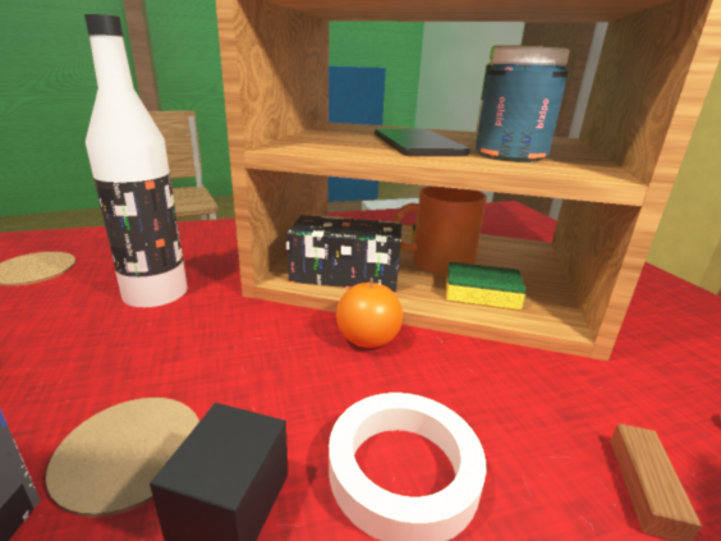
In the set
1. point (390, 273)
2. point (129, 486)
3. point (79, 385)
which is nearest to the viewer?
point (129, 486)

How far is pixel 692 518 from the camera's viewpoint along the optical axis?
0.264m

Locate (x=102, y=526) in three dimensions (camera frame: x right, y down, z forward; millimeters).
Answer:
(-161, 160, 259)

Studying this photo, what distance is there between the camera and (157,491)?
231mm

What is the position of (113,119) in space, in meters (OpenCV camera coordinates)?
(-0.245, -0.150, 0.406)

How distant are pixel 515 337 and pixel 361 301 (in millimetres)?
175

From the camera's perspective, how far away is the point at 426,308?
482mm

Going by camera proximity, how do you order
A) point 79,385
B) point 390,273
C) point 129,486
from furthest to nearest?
point 390,273 > point 79,385 > point 129,486

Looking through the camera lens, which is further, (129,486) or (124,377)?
(124,377)

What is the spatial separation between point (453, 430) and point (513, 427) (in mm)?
69

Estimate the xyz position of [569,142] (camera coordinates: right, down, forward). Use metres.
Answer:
(0.283, -0.173, 0.575)

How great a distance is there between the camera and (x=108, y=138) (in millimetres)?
406

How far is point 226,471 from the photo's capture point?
0.239 metres

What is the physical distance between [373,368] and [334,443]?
0.119 m

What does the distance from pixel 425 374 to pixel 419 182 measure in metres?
0.185

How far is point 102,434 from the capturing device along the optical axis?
31.7cm

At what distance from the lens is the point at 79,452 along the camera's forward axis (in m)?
0.302

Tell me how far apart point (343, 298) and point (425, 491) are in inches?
7.54

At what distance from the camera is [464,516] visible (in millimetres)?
263

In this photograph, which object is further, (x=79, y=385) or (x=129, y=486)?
(x=79, y=385)

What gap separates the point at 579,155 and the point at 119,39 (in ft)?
1.650

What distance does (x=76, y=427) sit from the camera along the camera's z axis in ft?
1.070
